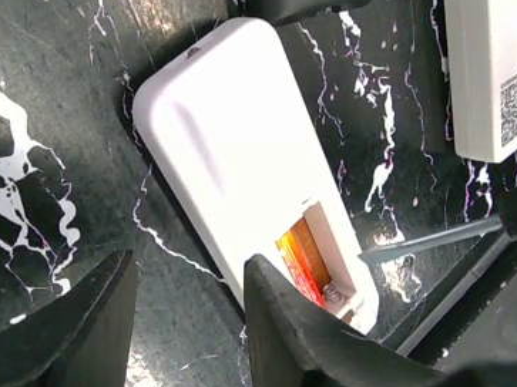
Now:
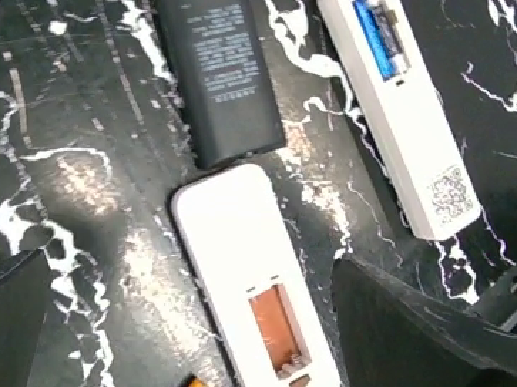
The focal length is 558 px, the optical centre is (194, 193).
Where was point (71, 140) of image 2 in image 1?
out of view
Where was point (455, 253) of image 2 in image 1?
[481, 177]
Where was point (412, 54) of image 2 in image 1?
out of view
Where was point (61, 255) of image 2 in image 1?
[6, 148]
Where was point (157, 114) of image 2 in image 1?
out of view
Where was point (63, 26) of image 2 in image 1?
out of view
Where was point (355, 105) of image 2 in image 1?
out of view
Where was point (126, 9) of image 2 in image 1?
out of view
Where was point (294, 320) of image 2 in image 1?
[336, 263]
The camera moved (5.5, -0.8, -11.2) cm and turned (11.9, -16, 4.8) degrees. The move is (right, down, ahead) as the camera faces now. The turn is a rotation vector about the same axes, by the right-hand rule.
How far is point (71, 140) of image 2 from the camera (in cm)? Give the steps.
In image 1: out of view, so can't triangulate
Depth by eye ≈ 25.7 cm
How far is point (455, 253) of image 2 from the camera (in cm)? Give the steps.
In image 1: (481, 177)
Lens distortion: small
Corrected for the turn = (481, 177) rotated by (-11.9, 16, -4.8) degrees = (727, 267)
Parallax in x = 727 - 455 = 272 px
Pixels from centre = 727 - 194 = 533 px
Depth = (focal length * move right - pixels from centre * move ahead) / parallax = (558 * 5.5 - 533 * (-11.2)) / 272 = (3069 - (-5969.6)) / 272 = 9038.6 / 272 = 33.2 cm
